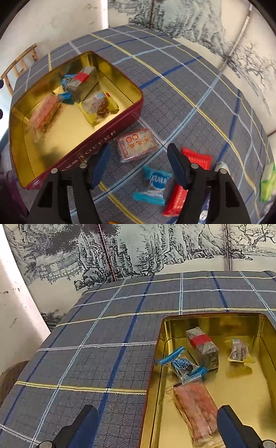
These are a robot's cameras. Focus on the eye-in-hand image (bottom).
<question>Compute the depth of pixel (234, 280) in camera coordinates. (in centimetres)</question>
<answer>49.8</answer>
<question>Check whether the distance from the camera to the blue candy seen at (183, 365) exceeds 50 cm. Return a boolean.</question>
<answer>false</answer>
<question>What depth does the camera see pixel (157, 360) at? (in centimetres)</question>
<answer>24.4</answer>
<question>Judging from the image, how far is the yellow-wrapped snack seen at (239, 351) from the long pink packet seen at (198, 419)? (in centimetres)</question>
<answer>12.5</answer>
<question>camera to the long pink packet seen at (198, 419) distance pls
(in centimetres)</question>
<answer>17.9</answer>
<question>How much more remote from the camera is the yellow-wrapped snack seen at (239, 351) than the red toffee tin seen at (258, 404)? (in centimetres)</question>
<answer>5.5</answer>
